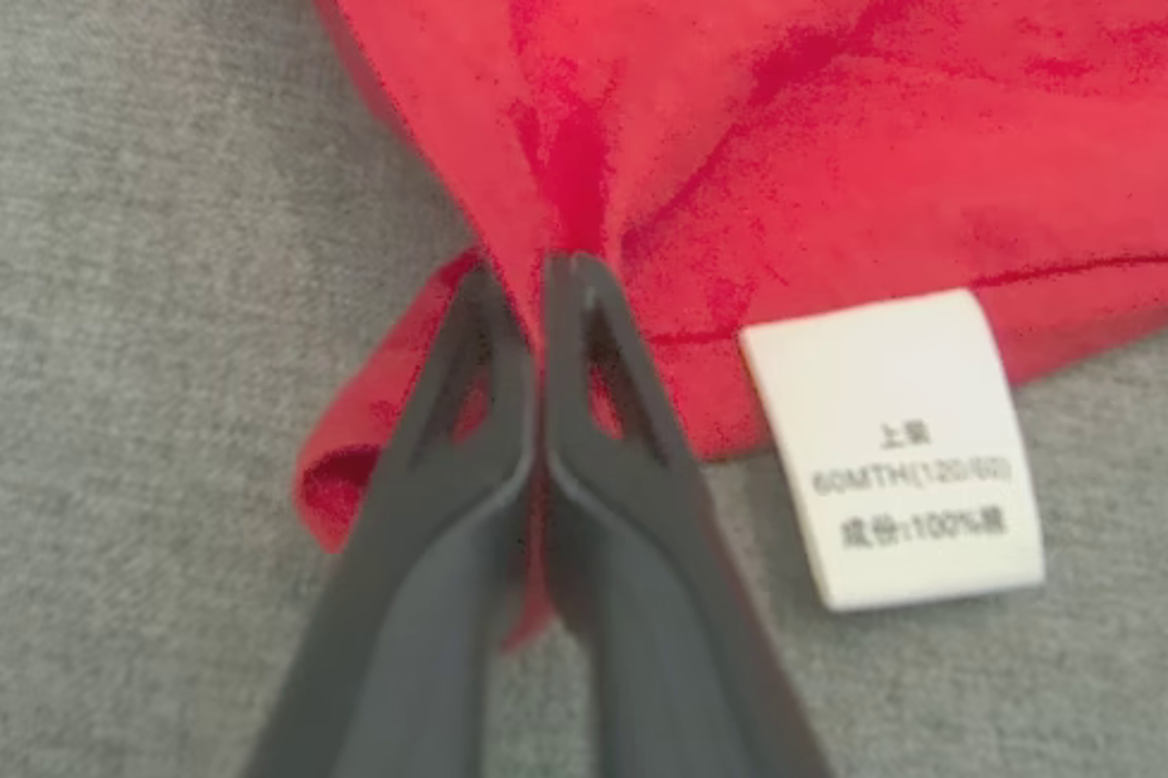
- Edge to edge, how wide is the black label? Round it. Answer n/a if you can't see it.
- n/a
